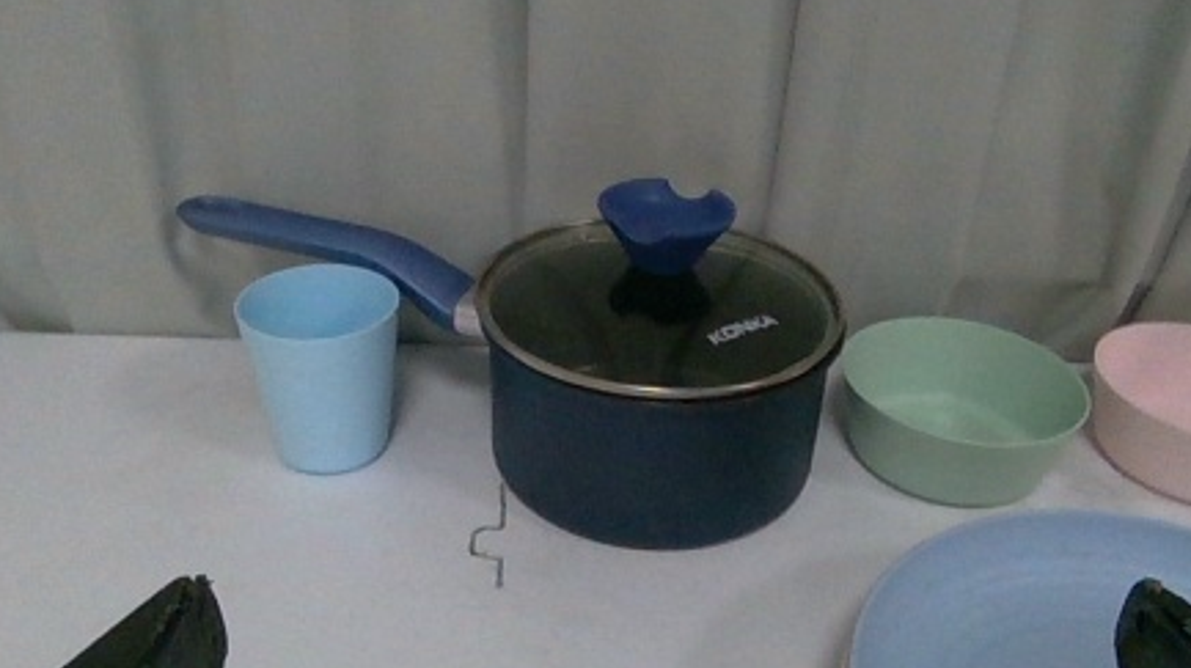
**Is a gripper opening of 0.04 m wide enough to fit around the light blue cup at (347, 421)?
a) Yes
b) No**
b

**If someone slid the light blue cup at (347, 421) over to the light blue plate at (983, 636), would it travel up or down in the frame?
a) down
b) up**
a

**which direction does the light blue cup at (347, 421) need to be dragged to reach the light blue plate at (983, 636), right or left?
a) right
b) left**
a

